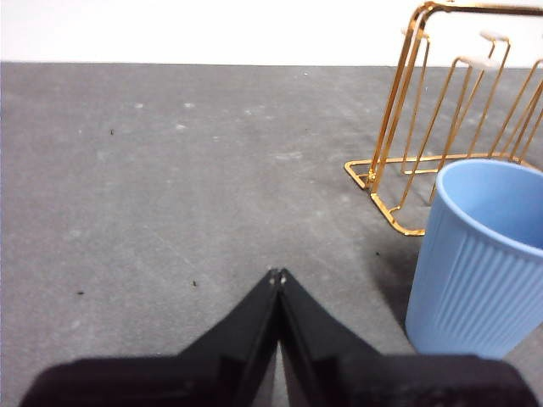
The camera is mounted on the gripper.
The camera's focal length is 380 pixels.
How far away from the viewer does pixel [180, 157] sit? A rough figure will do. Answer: 42 centimetres
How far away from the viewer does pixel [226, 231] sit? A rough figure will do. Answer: 32 centimetres
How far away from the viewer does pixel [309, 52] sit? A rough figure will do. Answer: 73 centimetres
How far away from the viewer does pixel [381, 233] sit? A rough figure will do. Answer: 34 centimetres
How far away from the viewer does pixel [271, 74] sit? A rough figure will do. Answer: 67 centimetres
